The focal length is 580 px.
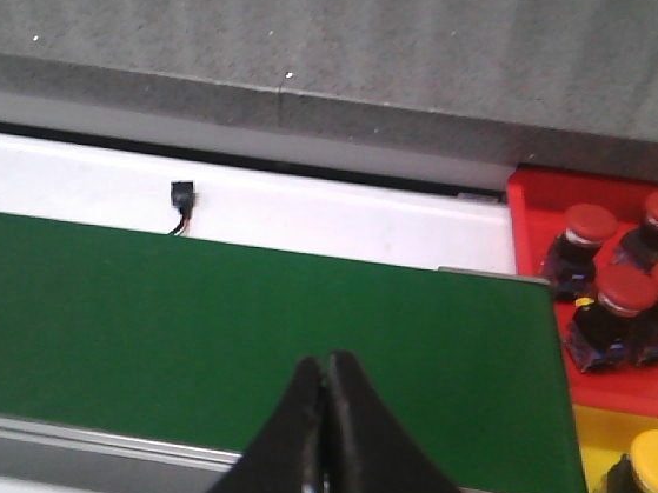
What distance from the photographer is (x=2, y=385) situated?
31.6 centimetres

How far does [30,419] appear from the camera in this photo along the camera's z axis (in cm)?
30.3

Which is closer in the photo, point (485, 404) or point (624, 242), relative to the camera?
point (485, 404)

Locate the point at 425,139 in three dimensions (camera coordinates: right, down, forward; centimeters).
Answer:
(8.5, -9.5, 51.2)

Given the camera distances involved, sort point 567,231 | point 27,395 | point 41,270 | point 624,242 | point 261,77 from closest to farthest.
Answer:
point 27,395 → point 41,270 → point 567,231 → point 624,242 → point 261,77

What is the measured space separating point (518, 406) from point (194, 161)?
39.5cm

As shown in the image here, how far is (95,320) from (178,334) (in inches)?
2.01

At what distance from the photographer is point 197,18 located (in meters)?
0.60

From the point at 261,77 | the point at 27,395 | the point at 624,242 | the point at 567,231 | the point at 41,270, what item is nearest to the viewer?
the point at 27,395

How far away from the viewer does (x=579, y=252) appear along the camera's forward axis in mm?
435

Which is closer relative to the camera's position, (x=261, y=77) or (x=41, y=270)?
(x=41, y=270)

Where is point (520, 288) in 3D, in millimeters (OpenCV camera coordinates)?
(127, 28, 386)

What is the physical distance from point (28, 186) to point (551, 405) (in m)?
0.48

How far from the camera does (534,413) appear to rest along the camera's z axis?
0.32 metres

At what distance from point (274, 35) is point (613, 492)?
0.48 meters

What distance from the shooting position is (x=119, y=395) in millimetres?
315

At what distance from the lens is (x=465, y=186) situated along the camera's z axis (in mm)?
567

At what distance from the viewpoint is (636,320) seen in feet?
1.36

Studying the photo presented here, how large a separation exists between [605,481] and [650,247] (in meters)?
0.20

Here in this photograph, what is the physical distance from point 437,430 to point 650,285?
0.591 feet

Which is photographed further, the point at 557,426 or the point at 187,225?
the point at 187,225

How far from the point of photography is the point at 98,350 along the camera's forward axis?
1.098ft

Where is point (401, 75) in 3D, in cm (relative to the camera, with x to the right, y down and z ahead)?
(6.7, -15.7, 53.4)
